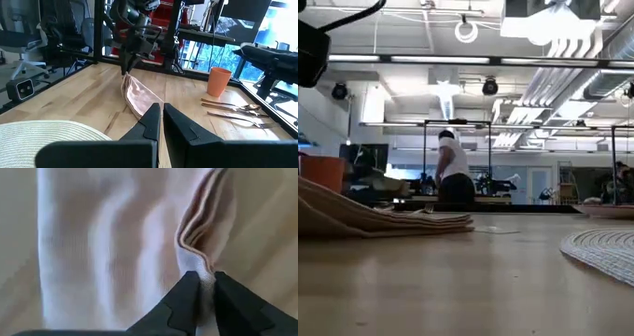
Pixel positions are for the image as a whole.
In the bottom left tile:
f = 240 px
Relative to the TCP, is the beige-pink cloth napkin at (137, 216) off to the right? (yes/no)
no
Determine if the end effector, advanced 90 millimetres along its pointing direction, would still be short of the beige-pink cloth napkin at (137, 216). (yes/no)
no
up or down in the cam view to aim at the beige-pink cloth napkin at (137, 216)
up
